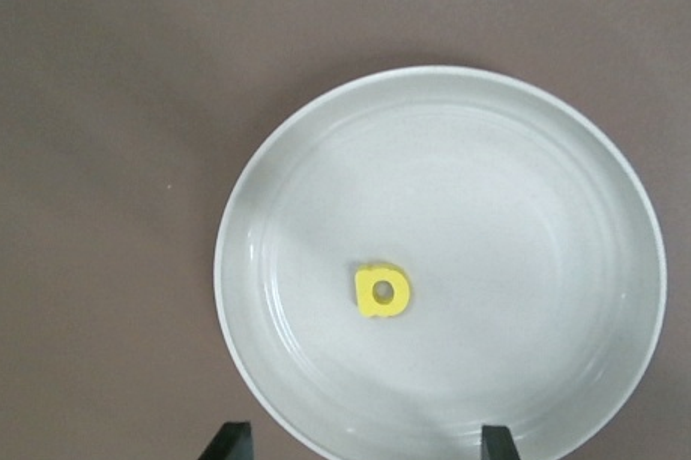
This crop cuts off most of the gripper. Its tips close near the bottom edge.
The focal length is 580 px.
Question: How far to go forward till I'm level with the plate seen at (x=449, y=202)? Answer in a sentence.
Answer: Along the gripper's pointing direction, the plate seen at (x=449, y=202) lies ahead of the fingertips by 11.0 cm.

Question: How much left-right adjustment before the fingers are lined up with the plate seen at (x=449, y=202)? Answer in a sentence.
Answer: The arm's lateral step to align the jaws with the plate seen at (x=449, y=202) is 3.1 cm right.

